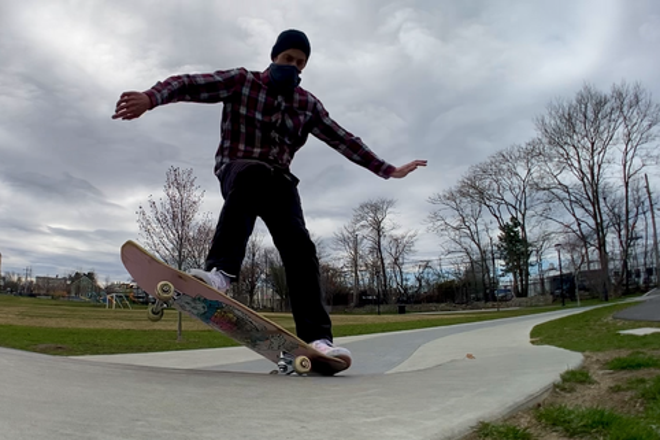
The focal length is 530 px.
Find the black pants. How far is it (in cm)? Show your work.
Location: (285, 235)
Opposite edges: (230, 162), (327, 339)
Span in pixels = √((327 − 230)² + (339 − 162)²) = 202 px
True span ≈ 80.4 cm
Distance from the camera = focal length × true span / span in pixels = 530 × 80.4 / 202 = 211.0 cm
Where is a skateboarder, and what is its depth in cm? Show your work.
Location: (266, 169)
Opposite edges: (238, 70), (318, 350)
Span in pixels = √((318 − 238)² + (350 − 70)²) = 291 px
True span ≈ 115.5 cm
Distance from the camera = focal length × true span / span in pixels = 530 × 115.5 / 291 = 210.4 cm
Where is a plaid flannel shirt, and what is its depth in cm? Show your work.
Location: (262, 119)
Opposite edges: (155, 84), (388, 163)
Span in pixels = √((388 − 155)² + (163 − 84)²) = 246 px
True span ≈ 98.4 cm
Distance from the camera = focal length × true span / span in pixels = 530 × 98.4 / 246 = 212.0 cm
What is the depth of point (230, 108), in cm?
209.8
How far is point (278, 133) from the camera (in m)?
2.14
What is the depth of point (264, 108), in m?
2.13
